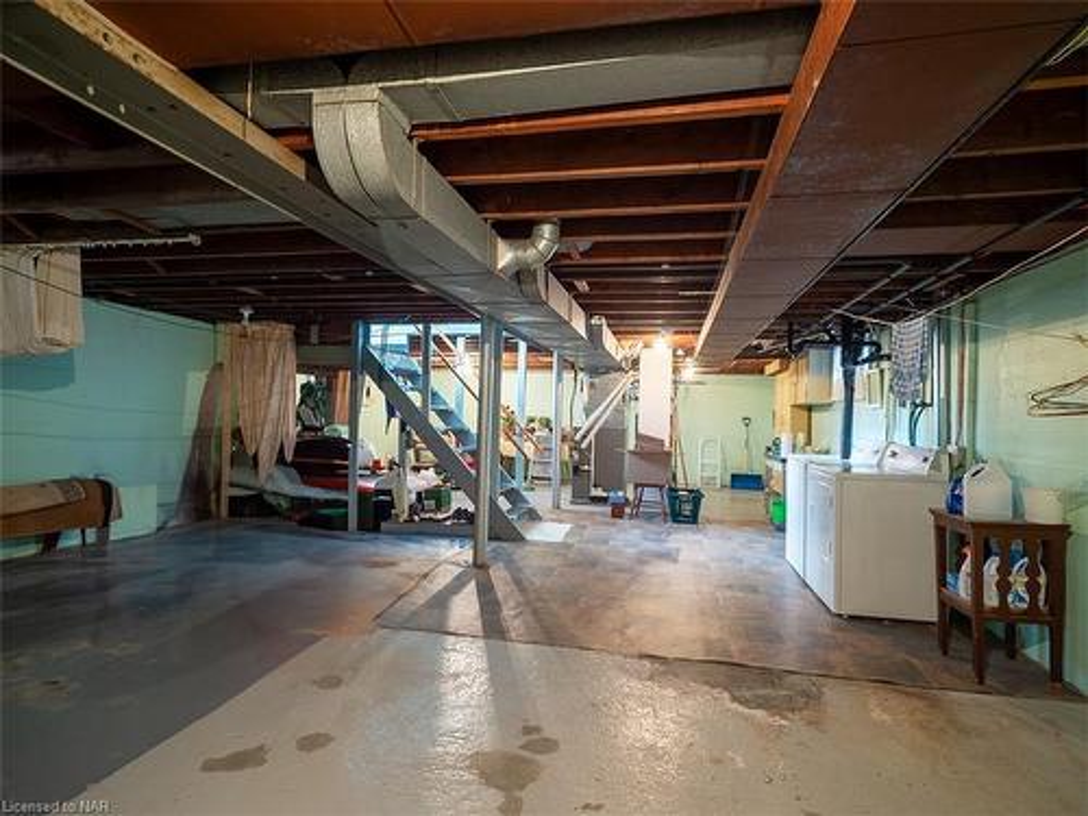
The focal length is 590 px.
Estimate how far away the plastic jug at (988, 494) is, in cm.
288.1
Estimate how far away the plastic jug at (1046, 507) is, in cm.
270.3
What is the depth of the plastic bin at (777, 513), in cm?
637.1
